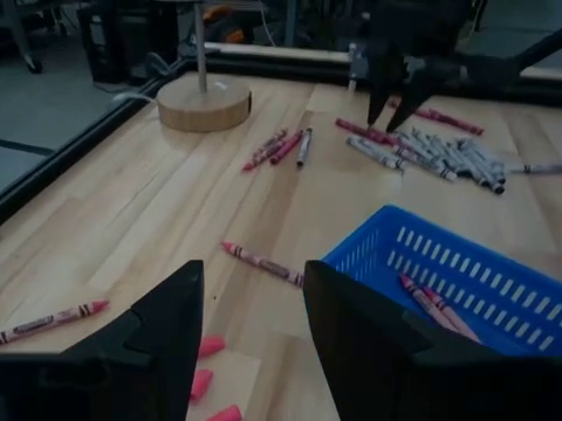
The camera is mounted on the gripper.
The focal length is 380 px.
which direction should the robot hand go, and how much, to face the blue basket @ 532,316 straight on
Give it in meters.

right by 0.197m and down by 0.097m

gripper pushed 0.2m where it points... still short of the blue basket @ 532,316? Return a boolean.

false

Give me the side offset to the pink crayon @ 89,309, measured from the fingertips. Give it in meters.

left by 0.118m

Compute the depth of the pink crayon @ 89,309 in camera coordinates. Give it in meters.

0.299m

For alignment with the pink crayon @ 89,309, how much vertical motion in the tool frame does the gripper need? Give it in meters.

down by 0.117m

